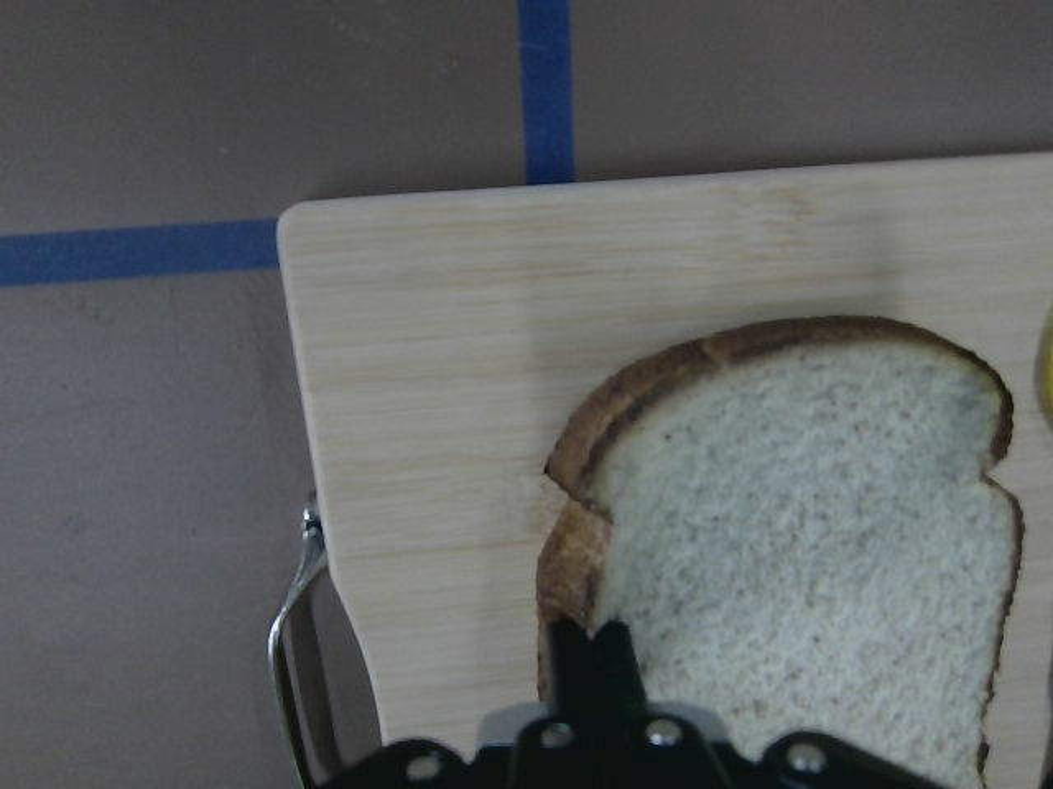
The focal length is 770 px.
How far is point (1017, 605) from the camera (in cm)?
18.6
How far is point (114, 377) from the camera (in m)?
0.16
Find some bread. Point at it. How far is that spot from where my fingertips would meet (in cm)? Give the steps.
Where the fingertips would meet: pixel (586, 669), depth ≈ 16.0 cm
Bread: pixel (798, 535), depth ≈ 15.7 cm
Ahead = object depth - fingertip depth = 15.7 - 16.0 = -0.3 cm
Right of the fingertips ≈ 4.3 cm
Down from the fingertips ≈ -2.9 cm
Straight-line distance = sqrt(ahead^2 + right^2 + down^2) = sqrt((-0.3)^2 + 4.3^2 + (-2.9)^2) = 5.2 cm
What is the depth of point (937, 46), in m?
0.15
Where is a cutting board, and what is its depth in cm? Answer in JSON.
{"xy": [458, 316], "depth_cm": 15.1}
